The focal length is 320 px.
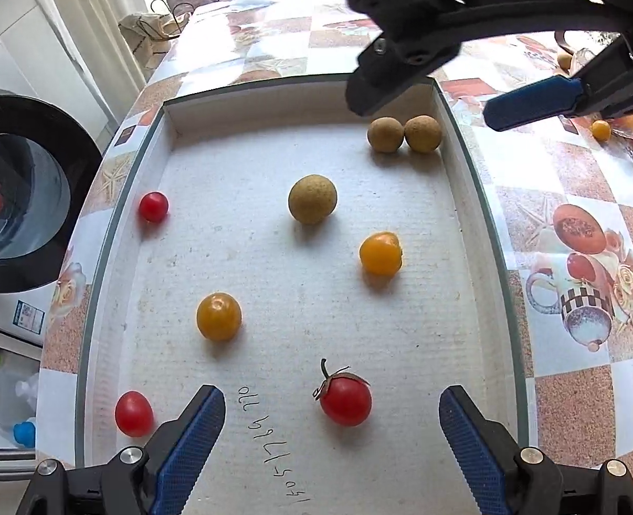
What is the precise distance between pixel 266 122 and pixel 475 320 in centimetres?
20.0

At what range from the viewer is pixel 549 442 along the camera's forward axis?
0.119 meters

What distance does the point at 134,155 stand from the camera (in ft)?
0.807

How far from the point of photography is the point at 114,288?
165 millimetres

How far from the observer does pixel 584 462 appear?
0.354ft

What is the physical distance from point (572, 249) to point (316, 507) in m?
0.220

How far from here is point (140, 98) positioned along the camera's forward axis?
0.298 meters

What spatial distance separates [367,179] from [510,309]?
4.58 inches

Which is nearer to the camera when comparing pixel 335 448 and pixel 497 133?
pixel 335 448

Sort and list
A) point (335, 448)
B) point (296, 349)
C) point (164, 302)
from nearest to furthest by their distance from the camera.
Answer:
point (335, 448) < point (296, 349) < point (164, 302)

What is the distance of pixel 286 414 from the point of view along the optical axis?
139mm

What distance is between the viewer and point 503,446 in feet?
0.214

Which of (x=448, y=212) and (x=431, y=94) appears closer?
(x=448, y=212)

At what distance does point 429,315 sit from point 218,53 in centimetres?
36.1

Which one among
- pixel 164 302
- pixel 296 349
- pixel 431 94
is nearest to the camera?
pixel 296 349

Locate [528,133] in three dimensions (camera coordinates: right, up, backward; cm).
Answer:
(17.6, 11.3, -21.9)

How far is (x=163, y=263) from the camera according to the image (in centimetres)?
18.6

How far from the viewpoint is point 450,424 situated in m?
0.091

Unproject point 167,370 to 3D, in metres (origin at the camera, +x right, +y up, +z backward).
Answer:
(-0.082, -0.058, -0.154)

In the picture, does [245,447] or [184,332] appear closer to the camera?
[245,447]

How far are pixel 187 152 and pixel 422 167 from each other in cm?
17.4

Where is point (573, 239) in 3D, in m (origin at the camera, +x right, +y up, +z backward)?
(0.175, 0.019, -0.172)

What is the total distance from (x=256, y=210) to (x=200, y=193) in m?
0.048
